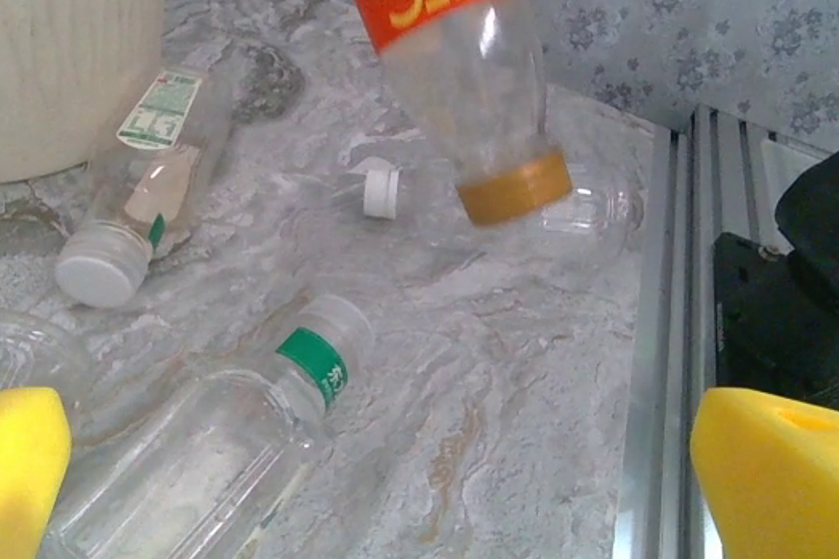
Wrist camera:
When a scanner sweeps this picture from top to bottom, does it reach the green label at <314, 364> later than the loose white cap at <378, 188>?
yes

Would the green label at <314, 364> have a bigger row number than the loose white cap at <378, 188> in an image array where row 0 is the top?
yes

